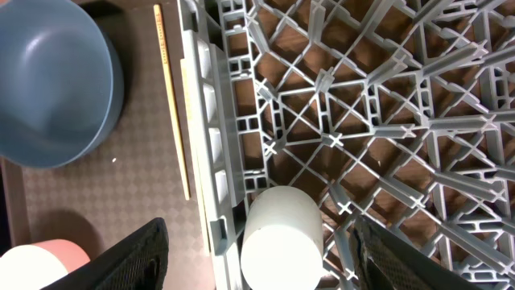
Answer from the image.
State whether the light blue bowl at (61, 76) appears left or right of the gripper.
Left
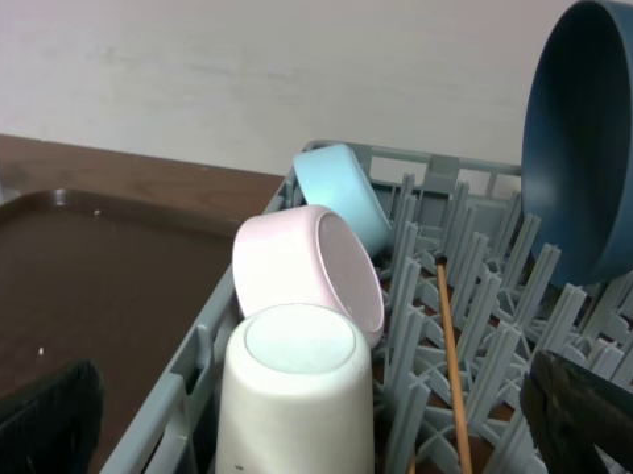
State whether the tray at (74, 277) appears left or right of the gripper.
Left
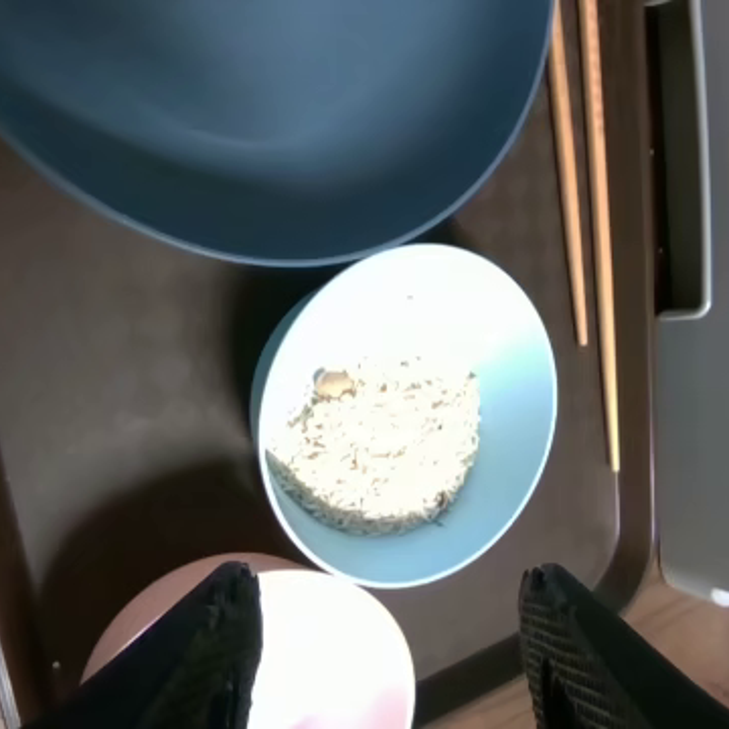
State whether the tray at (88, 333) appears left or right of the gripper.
Left
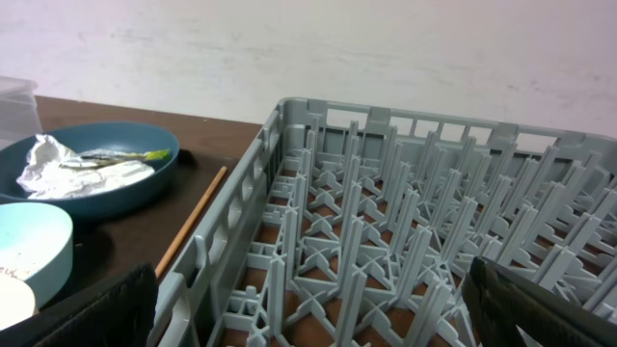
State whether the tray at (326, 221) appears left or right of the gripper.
Right
